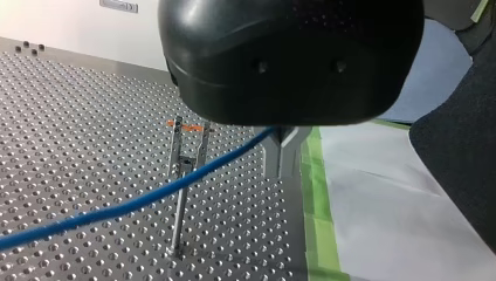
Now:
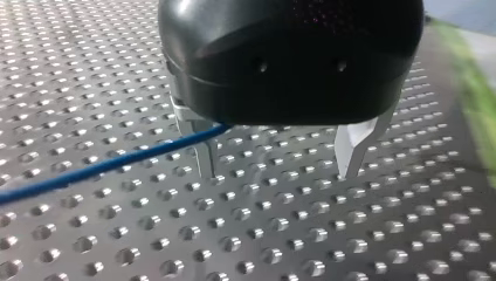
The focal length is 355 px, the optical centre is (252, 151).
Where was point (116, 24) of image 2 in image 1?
[46, 158]
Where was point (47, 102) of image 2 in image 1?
[10, 264]
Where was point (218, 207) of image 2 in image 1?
out of view
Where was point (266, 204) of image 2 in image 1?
out of view
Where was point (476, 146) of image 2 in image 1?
[304, 249]
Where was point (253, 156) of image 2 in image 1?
out of view
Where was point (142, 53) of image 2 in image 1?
[73, 193]
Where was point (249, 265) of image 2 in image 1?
out of view
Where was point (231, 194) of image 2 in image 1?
out of view
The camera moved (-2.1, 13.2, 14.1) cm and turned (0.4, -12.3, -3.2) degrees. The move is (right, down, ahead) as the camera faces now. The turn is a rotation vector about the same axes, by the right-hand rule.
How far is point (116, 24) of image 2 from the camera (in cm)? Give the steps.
Match in image 1: (46, 158)
Lens distortion: small
Corrected for the turn = (46, 158) rotated by (-0.4, 12.3, 3.2) degrees = (138, 151)
Parallax in y = 151 - 24 = 127 px
Pixels from centre = 151 - 151 = 0 px
Depth = (focal length * move down - pixels from centre * move ahead) / parallax = (355 * 13.2 - 0 * 14.1) / 127 = (4686 - 0) / 127 = 4686 / 127 = 36.9 cm
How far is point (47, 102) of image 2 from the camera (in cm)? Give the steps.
Match in image 1: (10, 264)
Lens distortion: small
Corrected for the turn = (10, 264) rotated by (-0.4, 12.3, 3.2) degrees = (103, 244)
Parallax in y = 244 - 102 = 142 px
Pixels from centre = 244 - 151 = 93 px
Depth = (focal length * move down - pixels from centre * move ahead) / parallax = (355 * 13.2 - 93 * 14.1) / 142 = (4686 - 1311.3) / 142 = 3374.7 / 142 = 23.8 cm
